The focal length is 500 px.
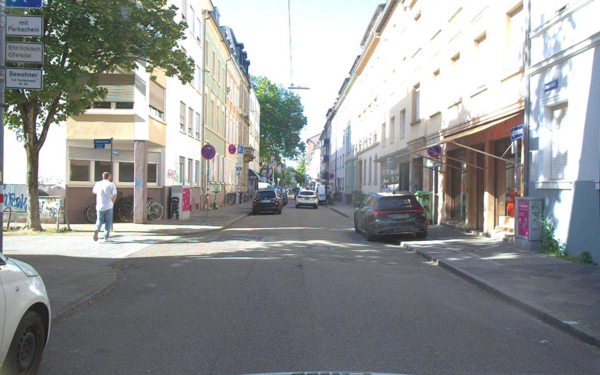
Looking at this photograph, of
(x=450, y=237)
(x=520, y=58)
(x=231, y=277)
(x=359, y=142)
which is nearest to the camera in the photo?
(x=231, y=277)

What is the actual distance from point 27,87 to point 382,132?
30.0m

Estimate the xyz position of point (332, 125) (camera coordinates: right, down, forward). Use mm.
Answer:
(4324, -8742, 79055)

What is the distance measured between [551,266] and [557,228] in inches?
89.4

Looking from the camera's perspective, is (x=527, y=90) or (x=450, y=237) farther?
(x=450, y=237)

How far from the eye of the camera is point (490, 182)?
1552cm

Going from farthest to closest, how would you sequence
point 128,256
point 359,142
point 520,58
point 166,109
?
1. point 359,142
2. point 166,109
3. point 520,58
4. point 128,256

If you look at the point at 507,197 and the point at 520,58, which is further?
the point at 507,197

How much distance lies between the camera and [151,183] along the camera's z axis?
22048 mm

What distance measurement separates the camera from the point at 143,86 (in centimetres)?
1928

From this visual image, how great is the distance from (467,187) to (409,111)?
924 centimetres

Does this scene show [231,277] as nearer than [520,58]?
Yes

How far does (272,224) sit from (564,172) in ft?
39.9

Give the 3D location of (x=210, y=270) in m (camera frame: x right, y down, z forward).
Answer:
(-1.73, 1.51, 9.30)

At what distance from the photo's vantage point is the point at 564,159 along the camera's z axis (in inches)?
458

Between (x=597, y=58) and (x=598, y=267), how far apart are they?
13.0ft

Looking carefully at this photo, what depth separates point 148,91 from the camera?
63.7ft

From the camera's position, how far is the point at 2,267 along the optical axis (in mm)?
3623

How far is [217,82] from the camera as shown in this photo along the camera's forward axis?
119ft

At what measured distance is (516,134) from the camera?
12815 millimetres

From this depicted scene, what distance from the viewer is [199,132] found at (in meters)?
30.3

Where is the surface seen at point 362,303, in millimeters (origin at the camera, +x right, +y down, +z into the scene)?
(772, 1511, 6730)

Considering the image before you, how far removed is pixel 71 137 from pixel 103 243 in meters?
8.03
